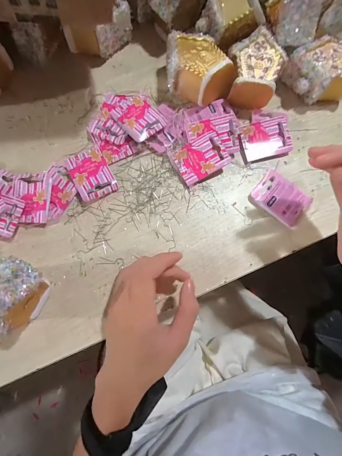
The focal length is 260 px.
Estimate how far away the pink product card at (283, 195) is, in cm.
31.2
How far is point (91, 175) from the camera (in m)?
0.308
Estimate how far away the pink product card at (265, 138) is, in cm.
32.4
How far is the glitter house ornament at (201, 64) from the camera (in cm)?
32.0
